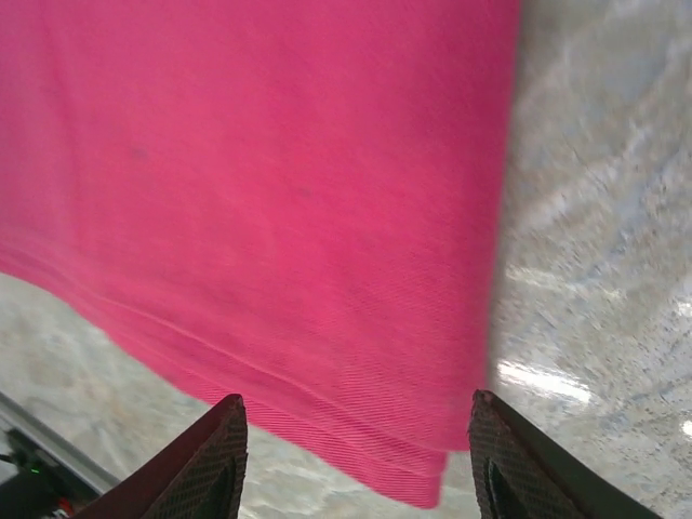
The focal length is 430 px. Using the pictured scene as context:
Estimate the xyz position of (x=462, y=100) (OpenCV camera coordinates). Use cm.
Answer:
(3.4, -4.9, 12.9)

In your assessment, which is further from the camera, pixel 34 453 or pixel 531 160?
pixel 34 453

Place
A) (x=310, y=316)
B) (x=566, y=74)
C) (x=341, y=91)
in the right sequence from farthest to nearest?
(x=310, y=316)
(x=341, y=91)
(x=566, y=74)

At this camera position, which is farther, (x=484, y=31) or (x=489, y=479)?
(x=484, y=31)

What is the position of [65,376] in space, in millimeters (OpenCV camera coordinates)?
(-279, 113, 411)

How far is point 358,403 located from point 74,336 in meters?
0.316

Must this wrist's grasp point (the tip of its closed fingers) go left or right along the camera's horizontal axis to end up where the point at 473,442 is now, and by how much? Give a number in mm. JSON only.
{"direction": "right", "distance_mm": 25}

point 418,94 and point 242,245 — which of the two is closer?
point 418,94

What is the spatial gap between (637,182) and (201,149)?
0.555 feet

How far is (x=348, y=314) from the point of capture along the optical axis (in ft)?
0.549

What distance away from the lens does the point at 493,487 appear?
0.081 m

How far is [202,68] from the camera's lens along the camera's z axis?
0.177 m

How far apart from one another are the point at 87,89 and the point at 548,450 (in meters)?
0.259

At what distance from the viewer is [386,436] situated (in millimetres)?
168

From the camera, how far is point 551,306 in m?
0.149

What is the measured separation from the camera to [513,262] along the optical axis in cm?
15.2

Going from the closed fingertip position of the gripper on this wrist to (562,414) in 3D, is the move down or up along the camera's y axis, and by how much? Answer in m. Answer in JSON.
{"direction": "down", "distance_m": 0.023}

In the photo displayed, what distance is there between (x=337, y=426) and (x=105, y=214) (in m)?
0.181

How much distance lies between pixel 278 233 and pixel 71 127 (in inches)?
6.00

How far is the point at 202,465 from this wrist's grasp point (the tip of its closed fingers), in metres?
0.037

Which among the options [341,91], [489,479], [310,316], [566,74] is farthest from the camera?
[310,316]

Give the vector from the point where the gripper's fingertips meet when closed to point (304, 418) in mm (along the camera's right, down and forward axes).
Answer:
(-22, 34, 91)

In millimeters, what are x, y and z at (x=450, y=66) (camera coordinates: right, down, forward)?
(30, -59, 128)

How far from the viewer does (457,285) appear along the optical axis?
14.6cm

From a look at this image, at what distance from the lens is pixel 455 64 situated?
0.128m

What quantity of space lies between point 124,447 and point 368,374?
1.089ft

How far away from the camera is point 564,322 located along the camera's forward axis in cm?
14.8
